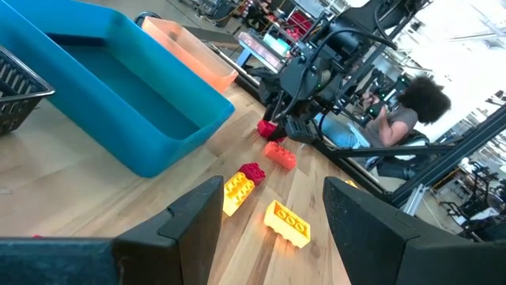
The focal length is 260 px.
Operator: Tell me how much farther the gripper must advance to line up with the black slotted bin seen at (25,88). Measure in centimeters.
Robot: 12.2 centimeters.
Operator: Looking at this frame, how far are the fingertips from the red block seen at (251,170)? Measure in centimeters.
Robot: Close to 28.0 centimeters.
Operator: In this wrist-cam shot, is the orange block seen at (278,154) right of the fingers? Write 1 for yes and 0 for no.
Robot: 1
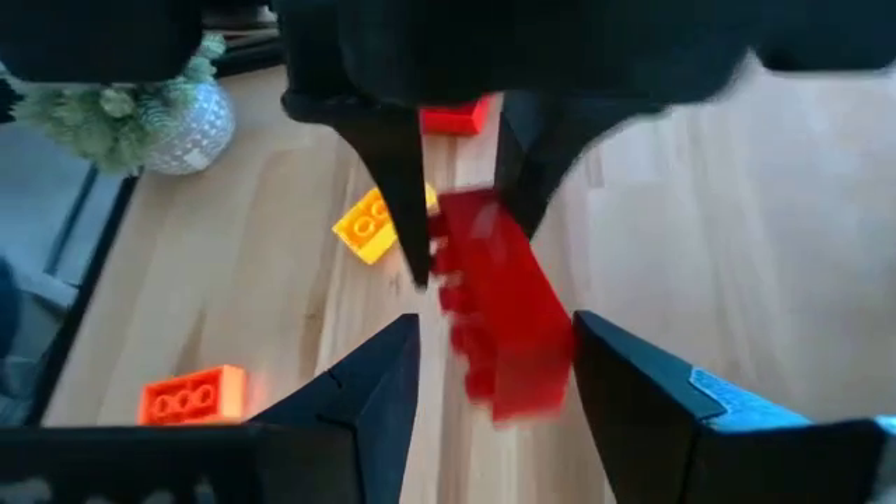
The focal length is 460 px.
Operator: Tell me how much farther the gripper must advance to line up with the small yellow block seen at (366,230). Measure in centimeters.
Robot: 19.3 centimeters.
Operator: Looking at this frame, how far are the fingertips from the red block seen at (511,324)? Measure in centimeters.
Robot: Close to 0.4 centimeters.
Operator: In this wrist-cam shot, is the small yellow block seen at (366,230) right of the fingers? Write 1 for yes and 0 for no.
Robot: 0
